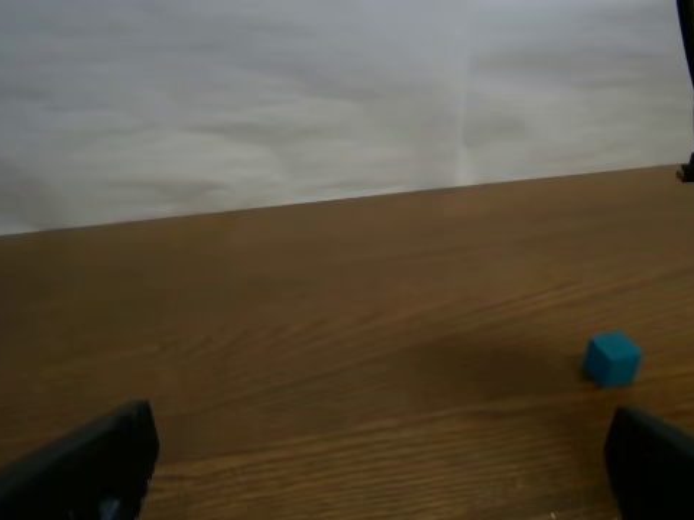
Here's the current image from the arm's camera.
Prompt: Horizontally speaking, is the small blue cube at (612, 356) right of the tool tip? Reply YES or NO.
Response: YES

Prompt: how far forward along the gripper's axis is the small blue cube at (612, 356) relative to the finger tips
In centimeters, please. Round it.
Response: It's 20 cm.

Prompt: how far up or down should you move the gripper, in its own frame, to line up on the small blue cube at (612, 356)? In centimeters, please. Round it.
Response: Go 13 cm down.

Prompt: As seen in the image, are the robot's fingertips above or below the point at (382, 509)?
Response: The robot's fingertips appear above the point at (382, 509) in the image.

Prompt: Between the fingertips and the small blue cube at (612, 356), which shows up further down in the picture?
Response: The fingertips are further down in the picture.

